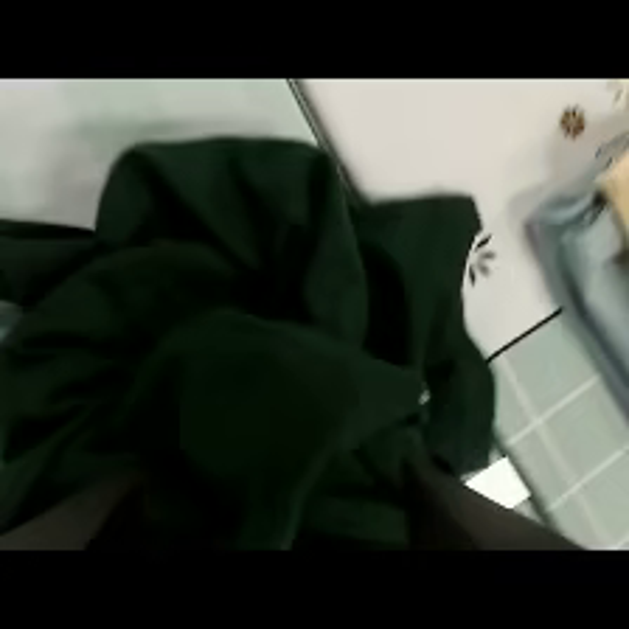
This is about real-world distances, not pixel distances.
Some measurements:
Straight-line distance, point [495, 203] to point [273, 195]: 15.5 centimetres.
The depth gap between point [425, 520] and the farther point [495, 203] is 21.5 centimetres.
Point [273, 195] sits 30.6 centimetres from the camera.
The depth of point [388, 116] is 36.2 centimetres.
